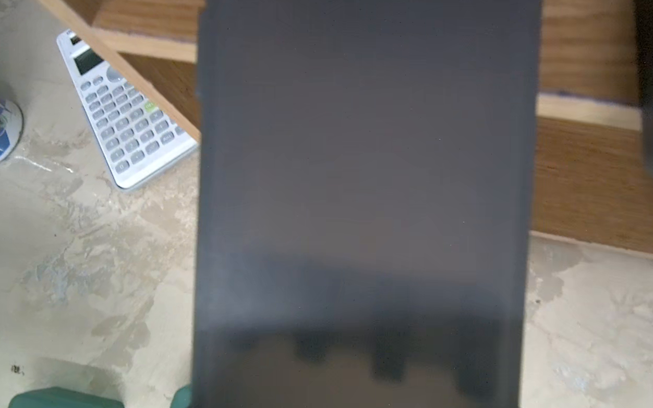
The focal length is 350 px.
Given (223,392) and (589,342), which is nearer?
(223,392)

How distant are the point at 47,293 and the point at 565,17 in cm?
38.6

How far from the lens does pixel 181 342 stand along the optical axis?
27.8 cm

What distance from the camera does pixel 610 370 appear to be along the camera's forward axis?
0.221 m

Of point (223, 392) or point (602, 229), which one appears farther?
point (602, 229)

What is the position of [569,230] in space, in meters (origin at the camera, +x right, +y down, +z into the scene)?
(0.168, 0.017, 0.229)

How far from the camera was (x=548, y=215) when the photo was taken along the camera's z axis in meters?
0.234

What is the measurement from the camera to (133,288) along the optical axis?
29.6 cm

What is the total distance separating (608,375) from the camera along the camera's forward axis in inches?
8.69

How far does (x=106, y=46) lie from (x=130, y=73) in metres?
0.017

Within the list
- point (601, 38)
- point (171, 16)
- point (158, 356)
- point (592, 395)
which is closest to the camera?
point (601, 38)

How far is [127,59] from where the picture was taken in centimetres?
15.0

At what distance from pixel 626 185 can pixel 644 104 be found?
183 mm

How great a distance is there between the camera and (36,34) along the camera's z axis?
385 mm

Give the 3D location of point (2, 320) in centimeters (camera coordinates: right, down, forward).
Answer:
(-26.5, 9.0, 30.8)

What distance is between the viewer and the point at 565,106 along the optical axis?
102 mm

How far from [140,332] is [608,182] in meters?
0.364

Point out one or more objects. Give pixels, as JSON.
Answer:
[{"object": "black pencil case", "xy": [363, 118]}]
